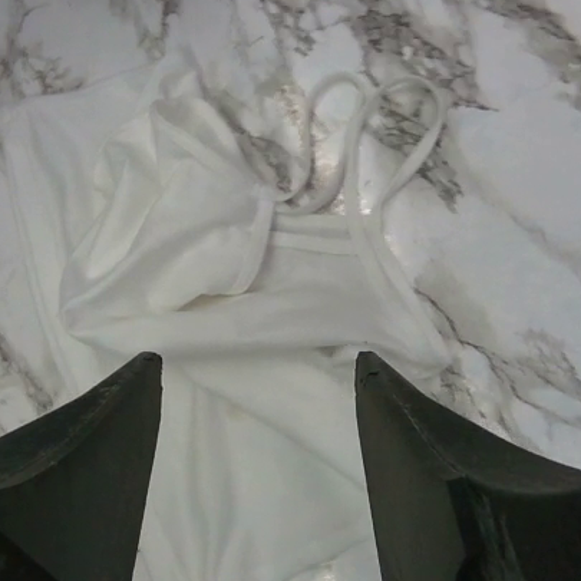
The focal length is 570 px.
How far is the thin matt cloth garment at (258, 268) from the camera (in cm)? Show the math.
Actual span ≈ 25.0 cm
Edge pixels: (211, 106), (342, 551)
Span in the image = √((342 − 211)² + (551 − 106)²) = 464 px
Depth = focal length × actual span ÷ span in the image = 570 × 25.0 ÷ 464 = 30.7 cm
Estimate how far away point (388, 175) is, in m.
0.306
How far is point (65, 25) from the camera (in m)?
0.357
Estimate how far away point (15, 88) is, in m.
0.362
